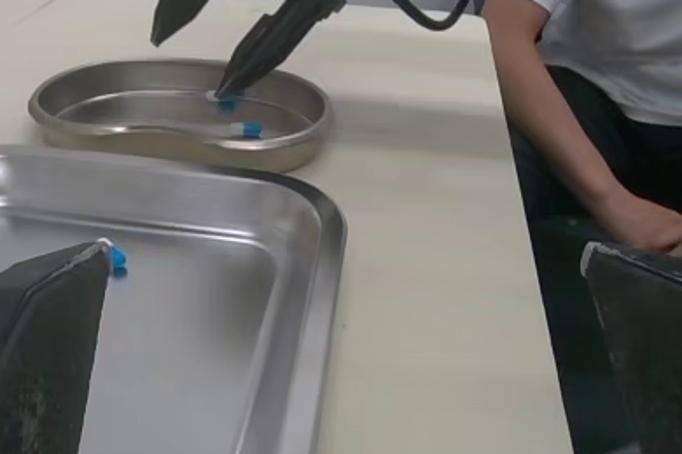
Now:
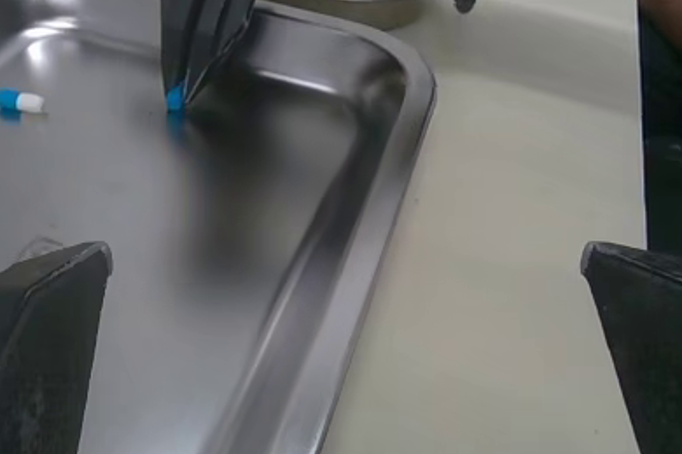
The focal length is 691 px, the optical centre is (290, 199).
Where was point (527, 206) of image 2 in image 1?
[441, 315]
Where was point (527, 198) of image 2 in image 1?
[440, 307]
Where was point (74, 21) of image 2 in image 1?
[3, 200]
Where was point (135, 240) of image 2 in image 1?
[90, 404]
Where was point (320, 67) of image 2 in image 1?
[237, 215]
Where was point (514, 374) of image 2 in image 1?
out of view
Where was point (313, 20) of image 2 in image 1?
[223, 172]
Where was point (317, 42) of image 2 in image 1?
[233, 192]
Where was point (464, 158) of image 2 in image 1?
[379, 279]
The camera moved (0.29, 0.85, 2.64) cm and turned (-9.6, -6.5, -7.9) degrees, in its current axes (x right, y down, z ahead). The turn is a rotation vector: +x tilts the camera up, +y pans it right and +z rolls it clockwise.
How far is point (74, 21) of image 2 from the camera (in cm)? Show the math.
In image 1: (3, 200)
Lens distortion: small
With the camera's turn undone = (3, 200) rotated by (9.6, 6.5, 7.9) degrees = (97, 52)
Shift in y = 52 - 21 = 31 px
Pixels from centre = 52 - 199 = -147 px
Depth = (focal length * move down - pixels from centre * move ahead) / shift = (691 * 0.85 - (-147) * 2.64) / 31 = (587.35 - (-388.08)) / 31 = 975.43 / 31 = 31.5 cm
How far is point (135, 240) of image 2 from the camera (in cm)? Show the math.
In image 1: (90, 404)
Lens distortion: small
With the camera's turn undone = (90, 404) rotated by (9.6, 6.5, 7.9) degrees = (160, 257)
Shift in x = 160 - 135 = 25 px
Pixels from centre = 160 - 290 = -130 px
Depth = (focal length * move right - pixels from centre * move ahead) / shift = (691 * 0.29 - (-130) * 2.64) / 25 = (200.39 - (-343.2)) / 25 = 543.59 / 25 = 21.7 cm
